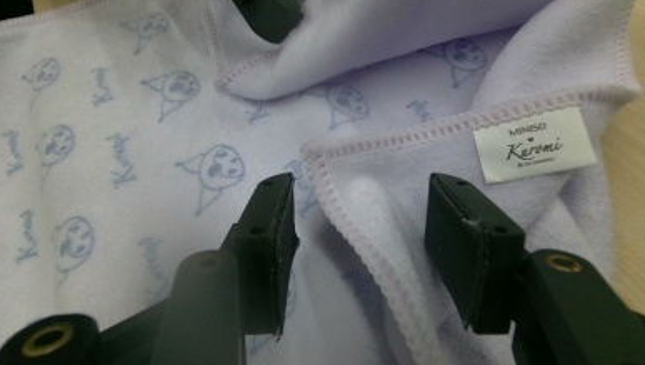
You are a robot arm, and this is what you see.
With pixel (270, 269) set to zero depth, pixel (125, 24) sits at 131 mm.
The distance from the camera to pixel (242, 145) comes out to 149 mm.
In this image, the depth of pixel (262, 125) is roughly 157 mm.
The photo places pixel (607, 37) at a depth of 116 mm.
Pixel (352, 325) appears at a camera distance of 98 mm.
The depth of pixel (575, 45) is 118 mm.
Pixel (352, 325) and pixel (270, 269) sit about 39 mm from each other.
